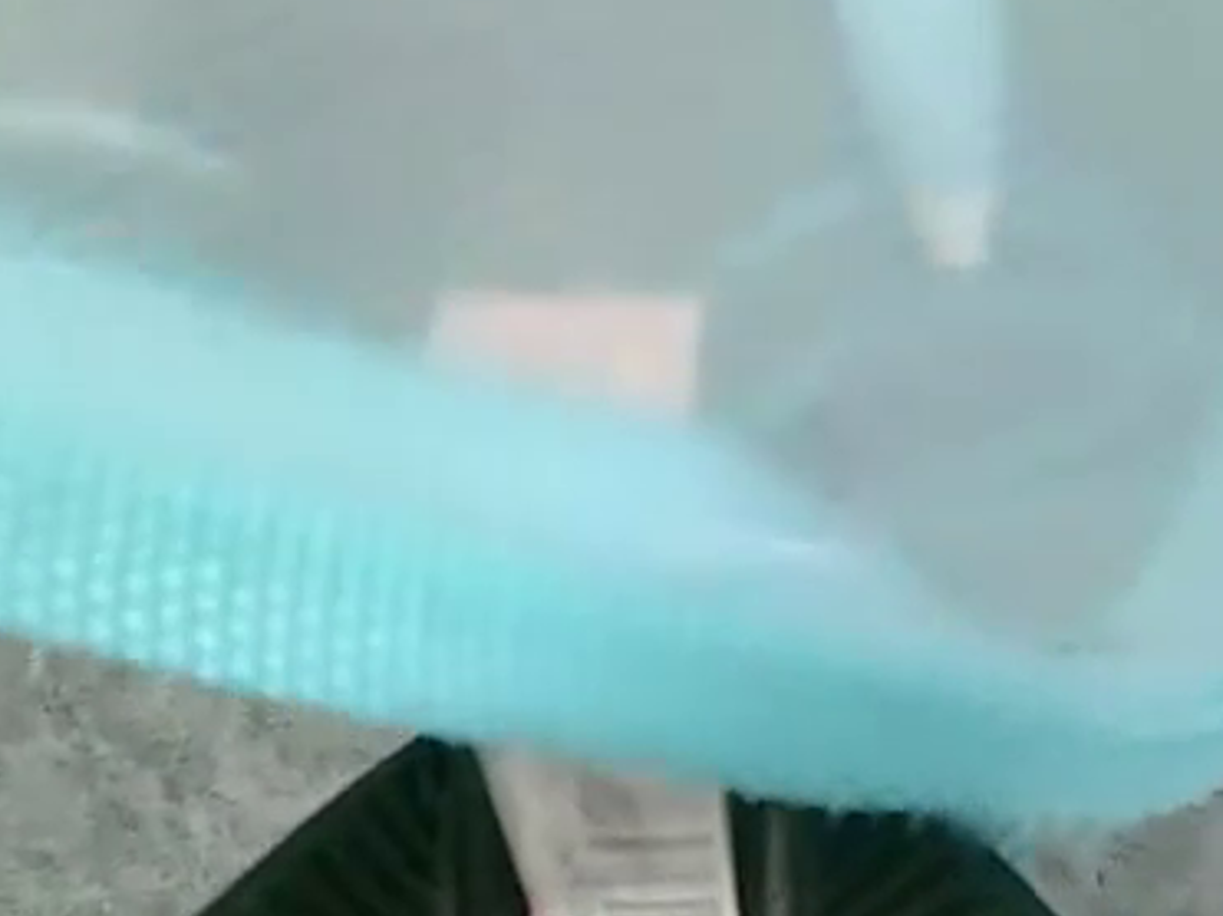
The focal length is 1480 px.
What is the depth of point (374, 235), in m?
0.164
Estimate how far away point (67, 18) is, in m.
0.155
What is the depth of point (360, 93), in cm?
15.9
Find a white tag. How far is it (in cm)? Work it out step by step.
Position in the image: (627, 861)
Endpoints: (519, 868), (733, 868)
Apparent size = 733 - 519 = 214 px
Physical size ≈ 1.7 cm
Distance from the camera = focal length × physical size / apparent size = 1480 × 1.7 / 214 = 11.8 cm
